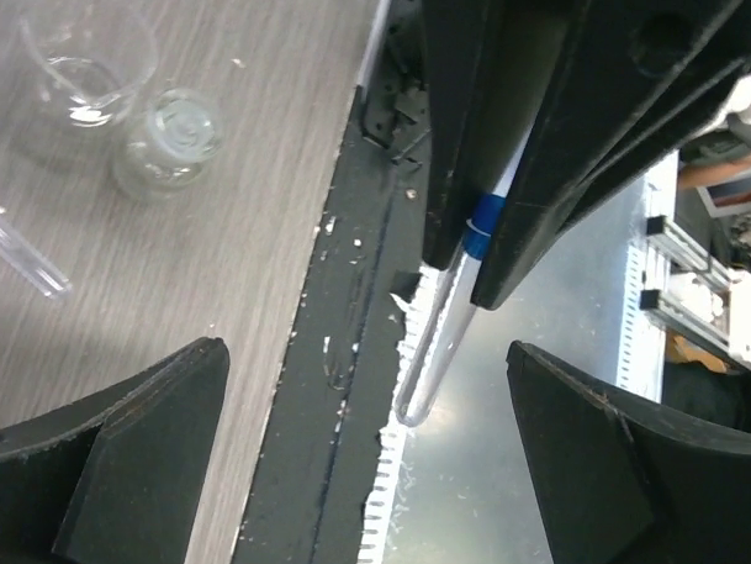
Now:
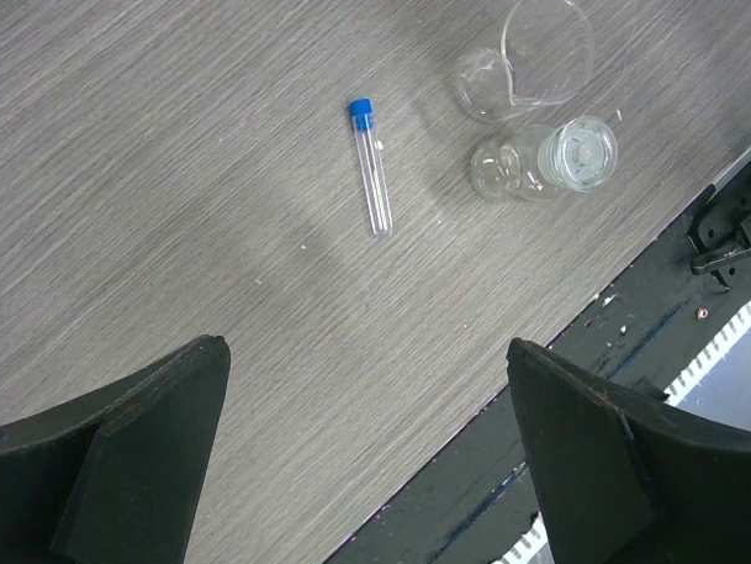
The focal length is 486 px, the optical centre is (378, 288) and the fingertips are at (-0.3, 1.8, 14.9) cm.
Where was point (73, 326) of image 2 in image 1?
out of view
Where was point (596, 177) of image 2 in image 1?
[214, 138]
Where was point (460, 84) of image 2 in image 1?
[51, 108]
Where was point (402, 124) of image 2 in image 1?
[11, 175]
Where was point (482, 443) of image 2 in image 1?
[297, 411]
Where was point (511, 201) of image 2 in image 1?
[180, 192]
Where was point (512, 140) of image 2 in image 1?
[130, 137]
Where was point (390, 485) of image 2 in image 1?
[235, 505]
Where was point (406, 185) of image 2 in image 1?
[60, 233]
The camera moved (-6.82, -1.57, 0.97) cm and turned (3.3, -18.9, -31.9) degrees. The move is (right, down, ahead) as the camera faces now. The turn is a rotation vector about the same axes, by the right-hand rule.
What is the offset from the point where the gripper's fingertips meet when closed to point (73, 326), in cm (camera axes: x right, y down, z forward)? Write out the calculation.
In image 1: out of view, so can't triangulate
Depth by eye ≈ 27.0 cm
Right of the camera ≈ -17.2 cm
Down from the camera ≈ 2.1 cm
Offset = (right, down, depth) − fingertips = (-17.2, 2.1, 27.0) − (-0.3, 1.8, 14.9) = (-16.9, 0.3, 12.1) cm
Between the fingers? no
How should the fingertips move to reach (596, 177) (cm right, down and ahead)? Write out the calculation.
In image 1: (214, 138)
Lens distortion: small
Corrected for the turn = (214, 138) rotated by (-3.3, 18.9, 31.9) degrees = (464, 152)
Shift in x = 464 − 596 = -132 px
Pixels from centre = 464 − 378 = 86 px
Depth = (focal length × move right − pixels from centre × move ahead) ÷ shift = (486 × (-6.82) − 86 × 0.97) ÷ (-132) = (-3314.52 − 83.42) ÷ (-132) = -3397.94 ÷ (-132) = 25.7 cm
Right of the camera = (x − centre x) × depth ÷ focal length = (596 − 378) × 25.7 ÷ 486 = 11.5 cm
Down from the camera = (y − centre y) × depth ÷ focal length = (177 − 288) × 25.7 ÷ 486 = -5.9 cm
Offset = (right, down, depth) − fingertips = (11.5, -5.9, 25.7) − (-0.3, 1.8, 14.9) = (11.8, -7.7, 10.8) cm
Between the fingers? no
